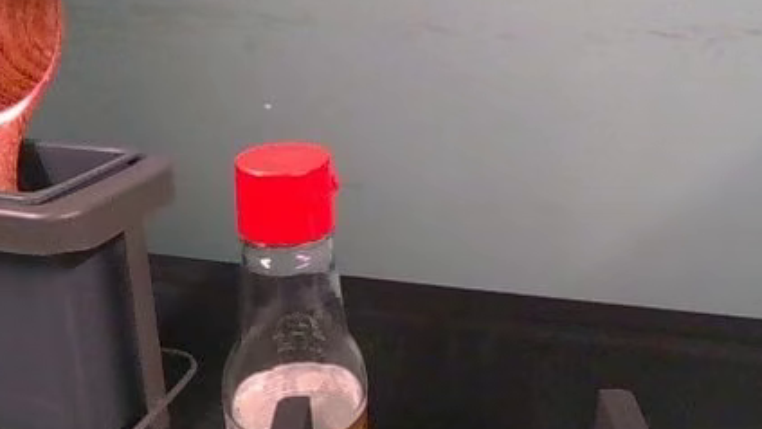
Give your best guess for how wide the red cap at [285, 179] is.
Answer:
About 2.8 cm.
